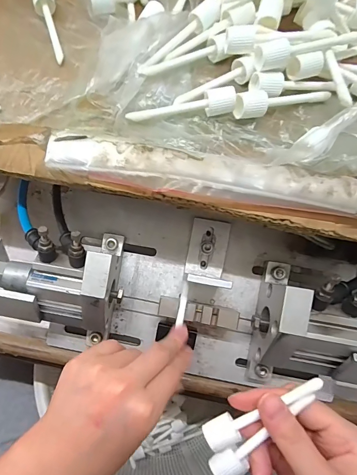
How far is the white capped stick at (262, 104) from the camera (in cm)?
26.1
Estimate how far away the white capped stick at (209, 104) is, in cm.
25.5
